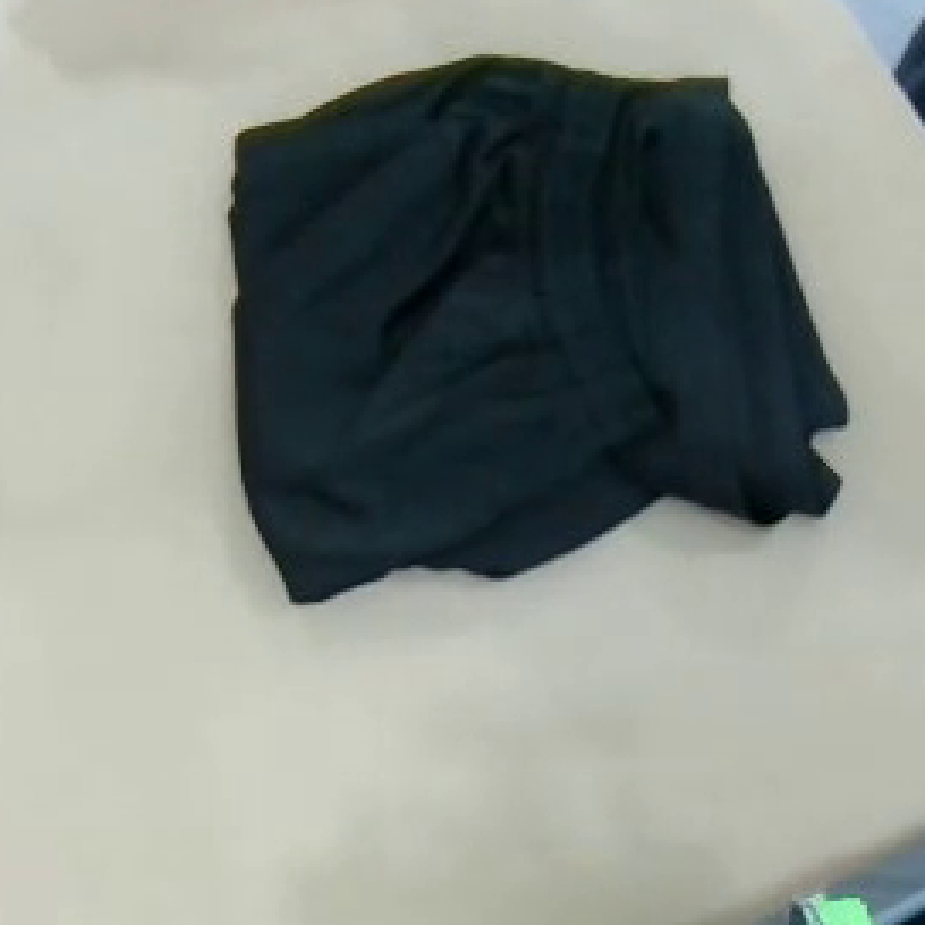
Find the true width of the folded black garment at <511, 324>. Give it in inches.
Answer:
Approximately 9.5 inches.
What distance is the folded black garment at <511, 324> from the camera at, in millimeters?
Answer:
482 millimeters, roughly.
